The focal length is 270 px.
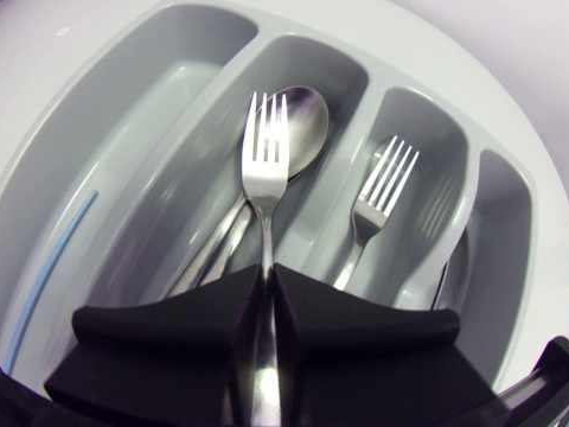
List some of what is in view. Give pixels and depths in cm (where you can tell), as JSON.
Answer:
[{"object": "silver metal fork", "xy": [266, 141], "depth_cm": 12.3}, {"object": "silver spoon", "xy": [302, 113], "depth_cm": 14.0}, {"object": "pale blue straw", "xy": [43, 279]}]

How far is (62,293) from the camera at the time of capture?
117 mm

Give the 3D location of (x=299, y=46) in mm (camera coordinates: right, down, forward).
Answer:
(9, -92, 129)

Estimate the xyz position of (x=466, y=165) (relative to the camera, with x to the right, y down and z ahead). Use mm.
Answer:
(95, -23, 116)

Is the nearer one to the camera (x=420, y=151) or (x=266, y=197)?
(x=266, y=197)

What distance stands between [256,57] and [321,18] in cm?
17.1

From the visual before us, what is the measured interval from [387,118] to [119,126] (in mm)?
171

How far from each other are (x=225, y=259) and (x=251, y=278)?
0.061m

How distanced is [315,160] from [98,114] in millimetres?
137

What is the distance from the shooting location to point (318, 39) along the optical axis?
124mm

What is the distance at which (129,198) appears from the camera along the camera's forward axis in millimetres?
90

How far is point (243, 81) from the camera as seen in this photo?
118 mm

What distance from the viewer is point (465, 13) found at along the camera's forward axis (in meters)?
0.237

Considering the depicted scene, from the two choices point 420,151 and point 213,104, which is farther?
point 420,151

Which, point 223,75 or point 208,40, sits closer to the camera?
point 223,75

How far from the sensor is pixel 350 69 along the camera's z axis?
0.421 feet

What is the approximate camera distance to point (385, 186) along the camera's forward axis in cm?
15.7

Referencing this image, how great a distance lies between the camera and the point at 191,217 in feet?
0.456
